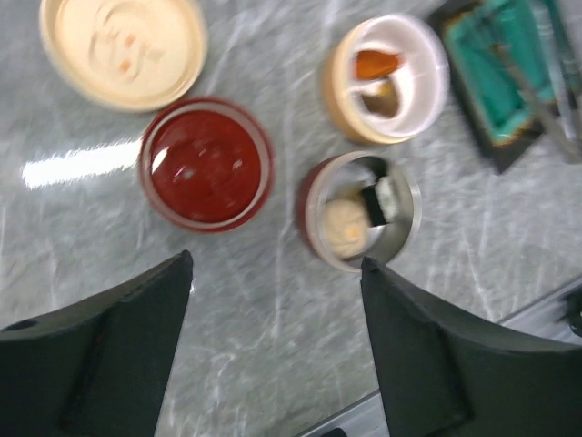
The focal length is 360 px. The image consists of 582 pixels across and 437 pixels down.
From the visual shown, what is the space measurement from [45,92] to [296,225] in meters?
0.24

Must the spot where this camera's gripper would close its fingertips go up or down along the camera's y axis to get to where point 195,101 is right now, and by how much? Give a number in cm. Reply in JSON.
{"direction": "up", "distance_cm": 12.0}

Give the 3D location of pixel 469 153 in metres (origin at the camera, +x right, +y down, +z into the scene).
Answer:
(0.225, -0.084, 0.443)

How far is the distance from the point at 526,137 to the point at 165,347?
501mm

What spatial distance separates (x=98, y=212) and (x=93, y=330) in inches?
9.89

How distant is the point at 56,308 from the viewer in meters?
0.29

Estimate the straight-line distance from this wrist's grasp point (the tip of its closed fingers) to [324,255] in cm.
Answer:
18.4

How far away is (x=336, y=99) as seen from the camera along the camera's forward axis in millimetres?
331

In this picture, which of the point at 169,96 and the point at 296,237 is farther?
the point at 296,237

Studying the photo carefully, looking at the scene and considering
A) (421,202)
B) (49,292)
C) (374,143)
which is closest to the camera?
(49,292)

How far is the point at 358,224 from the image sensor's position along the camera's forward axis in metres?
0.34

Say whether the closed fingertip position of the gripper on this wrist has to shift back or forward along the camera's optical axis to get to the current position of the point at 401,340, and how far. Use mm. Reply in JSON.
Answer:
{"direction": "back", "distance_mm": 54}

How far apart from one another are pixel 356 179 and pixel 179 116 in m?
0.18

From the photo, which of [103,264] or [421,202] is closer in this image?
[103,264]

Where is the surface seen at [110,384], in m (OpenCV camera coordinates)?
(-0.043, 0.039, 0.084)

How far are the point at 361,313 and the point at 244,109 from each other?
253 mm

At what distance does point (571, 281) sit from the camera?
21.50 inches

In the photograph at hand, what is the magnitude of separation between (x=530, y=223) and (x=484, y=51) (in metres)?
0.24

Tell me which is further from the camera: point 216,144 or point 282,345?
point 282,345

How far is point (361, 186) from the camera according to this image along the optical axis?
1.194 feet

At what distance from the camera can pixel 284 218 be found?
358 mm

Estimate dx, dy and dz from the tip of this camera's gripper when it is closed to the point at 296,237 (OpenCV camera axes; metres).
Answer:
(0.012, -0.001, 0.215)

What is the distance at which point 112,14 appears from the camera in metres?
0.28

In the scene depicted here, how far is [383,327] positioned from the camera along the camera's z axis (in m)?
0.11

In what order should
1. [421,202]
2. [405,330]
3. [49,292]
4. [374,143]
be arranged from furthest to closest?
[421,202]
[374,143]
[49,292]
[405,330]

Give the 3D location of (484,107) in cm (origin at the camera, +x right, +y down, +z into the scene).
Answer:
(23.6, -13.7, 42.8)

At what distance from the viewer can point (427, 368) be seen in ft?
0.25
